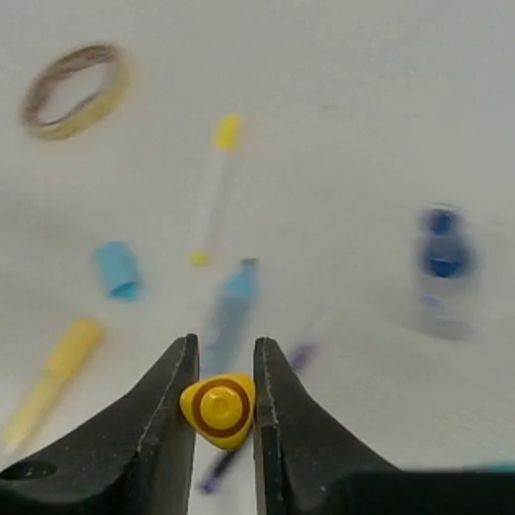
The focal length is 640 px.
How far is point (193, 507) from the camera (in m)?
0.41
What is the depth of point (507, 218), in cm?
40.8
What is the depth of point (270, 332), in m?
0.43
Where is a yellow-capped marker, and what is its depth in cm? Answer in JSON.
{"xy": [214, 404], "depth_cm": 11.5}
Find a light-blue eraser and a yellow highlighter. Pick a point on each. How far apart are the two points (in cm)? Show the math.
Light-blue eraser: pixel (116, 262), depth ≈ 49.3 cm
Yellow highlighter: pixel (84, 335), depth ≈ 47.3 cm
Difference in the image plane ≈ 5.9 cm
Depth difference = 49.3 − 47.3 = 2.0 cm
Total distance = √(difference in the image plane² + depth difference²) = √(5.9² + 2.0²) = 6.2 cm
